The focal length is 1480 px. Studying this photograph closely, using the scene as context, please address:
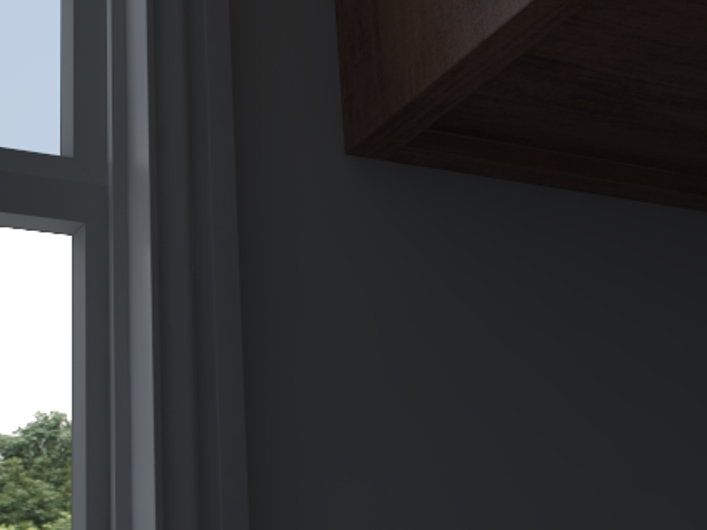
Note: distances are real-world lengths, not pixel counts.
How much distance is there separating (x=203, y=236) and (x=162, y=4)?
19 cm

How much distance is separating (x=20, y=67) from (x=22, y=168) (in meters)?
1.90

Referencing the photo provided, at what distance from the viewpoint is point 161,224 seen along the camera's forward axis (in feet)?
3.63

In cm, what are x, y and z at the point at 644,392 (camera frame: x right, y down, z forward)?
(25, 11, 130)

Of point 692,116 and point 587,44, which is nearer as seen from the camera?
point 587,44

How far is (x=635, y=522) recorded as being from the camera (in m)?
1.25

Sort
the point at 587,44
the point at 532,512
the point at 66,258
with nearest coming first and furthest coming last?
the point at 587,44 < the point at 532,512 < the point at 66,258

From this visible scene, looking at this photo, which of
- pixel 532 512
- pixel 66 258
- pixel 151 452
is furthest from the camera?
pixel 66 258

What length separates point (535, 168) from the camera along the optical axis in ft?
4.23

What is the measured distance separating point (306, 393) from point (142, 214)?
186 millimetres

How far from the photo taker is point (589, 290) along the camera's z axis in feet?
4.30

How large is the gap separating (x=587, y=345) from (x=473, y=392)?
0.43 feet

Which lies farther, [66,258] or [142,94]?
[66,258]

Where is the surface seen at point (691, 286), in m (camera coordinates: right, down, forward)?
(0.31, 0.02, 1.37)

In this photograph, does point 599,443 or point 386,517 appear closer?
point 386,517

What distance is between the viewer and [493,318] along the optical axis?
4.11 ft

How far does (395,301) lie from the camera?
1.21 meters

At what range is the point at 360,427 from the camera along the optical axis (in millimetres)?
1154

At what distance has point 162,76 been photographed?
115 centimetres

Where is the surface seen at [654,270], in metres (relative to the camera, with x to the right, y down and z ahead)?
(0.27, 0.00, 1.36)

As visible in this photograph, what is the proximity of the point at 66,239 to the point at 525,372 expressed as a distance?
13770mm

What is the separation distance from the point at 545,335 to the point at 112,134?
15.9 inches

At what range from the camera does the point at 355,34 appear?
1240 millimetres
